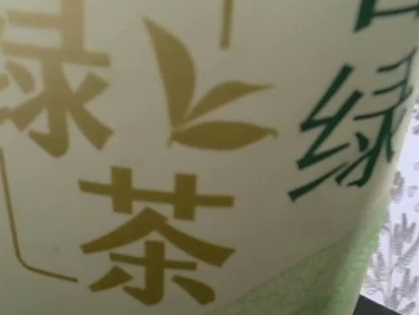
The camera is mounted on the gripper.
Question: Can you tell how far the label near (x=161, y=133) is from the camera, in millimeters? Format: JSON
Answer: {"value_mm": 49}

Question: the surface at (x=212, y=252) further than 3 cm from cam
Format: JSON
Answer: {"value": true}

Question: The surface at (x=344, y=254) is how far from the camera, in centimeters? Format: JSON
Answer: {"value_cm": 6.5}

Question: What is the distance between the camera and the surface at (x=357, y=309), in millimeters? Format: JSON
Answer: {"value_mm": 100}

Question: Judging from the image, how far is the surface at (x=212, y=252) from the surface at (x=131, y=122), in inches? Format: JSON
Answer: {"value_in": 0.7}

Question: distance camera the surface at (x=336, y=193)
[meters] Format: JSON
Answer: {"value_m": 0.058}

